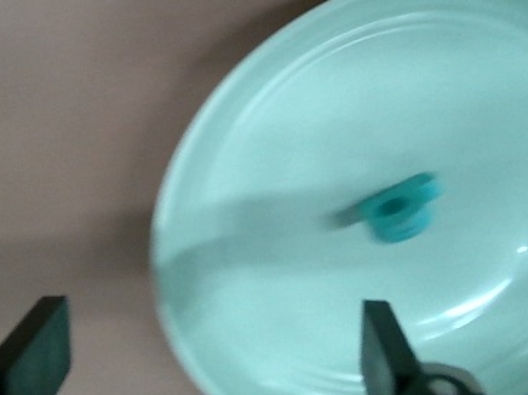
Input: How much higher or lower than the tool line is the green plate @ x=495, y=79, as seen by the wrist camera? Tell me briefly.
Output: Around 6.8 centimeters up, I think.
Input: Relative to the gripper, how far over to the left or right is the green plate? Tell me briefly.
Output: I'd say 9.9 centimeters to the right.
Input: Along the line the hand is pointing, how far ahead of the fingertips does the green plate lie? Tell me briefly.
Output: Roughly 4.6 centimeters ahead of the tips.
